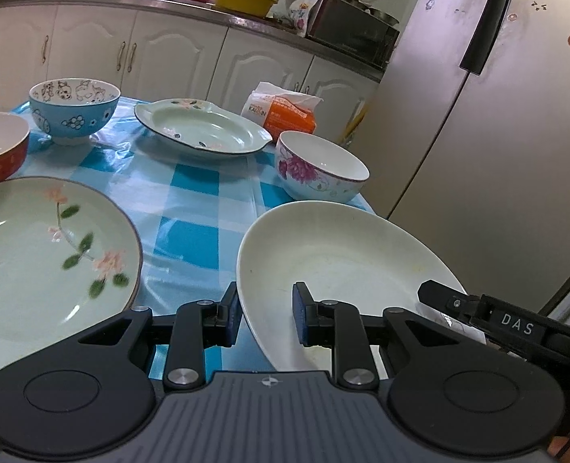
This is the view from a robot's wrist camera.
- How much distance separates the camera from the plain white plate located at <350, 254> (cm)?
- 21.0 centimeters or so.
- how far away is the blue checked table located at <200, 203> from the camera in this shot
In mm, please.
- 283 millimeters from the camera.
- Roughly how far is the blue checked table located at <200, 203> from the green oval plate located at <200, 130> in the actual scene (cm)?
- 18.0 centimeters
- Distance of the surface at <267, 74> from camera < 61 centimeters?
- no
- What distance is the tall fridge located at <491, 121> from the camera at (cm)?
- That's 49.5 centimeters.
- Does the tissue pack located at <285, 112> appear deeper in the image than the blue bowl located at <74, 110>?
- yes
